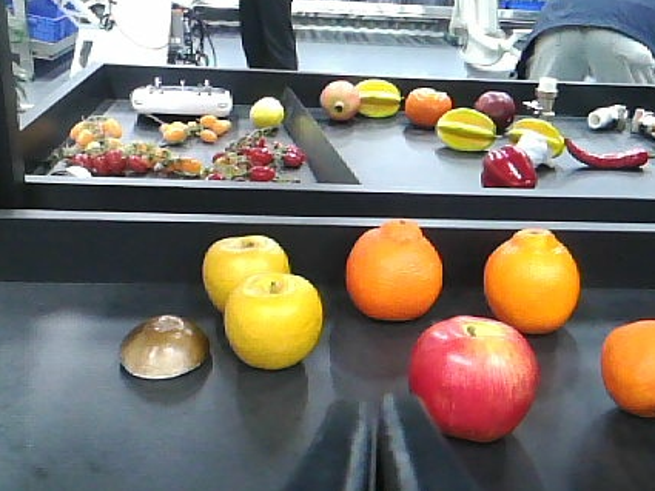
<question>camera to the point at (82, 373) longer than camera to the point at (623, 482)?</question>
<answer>Yes.</answer>
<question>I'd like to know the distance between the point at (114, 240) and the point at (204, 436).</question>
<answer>Approximately 30 cm.</answer>
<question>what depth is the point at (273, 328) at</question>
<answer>Approximately 63 cm.</answer>
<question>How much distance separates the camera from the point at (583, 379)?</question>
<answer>Approximately 66 cm.</answer>
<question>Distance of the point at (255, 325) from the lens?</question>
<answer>Approximately 63 cm.</answer>
